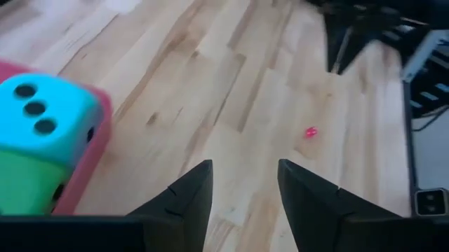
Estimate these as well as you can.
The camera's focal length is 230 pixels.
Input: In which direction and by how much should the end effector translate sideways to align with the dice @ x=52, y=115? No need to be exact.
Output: Roughly 7 in to the left.
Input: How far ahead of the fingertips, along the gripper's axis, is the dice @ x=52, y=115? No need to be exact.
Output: Around 4 in forward.
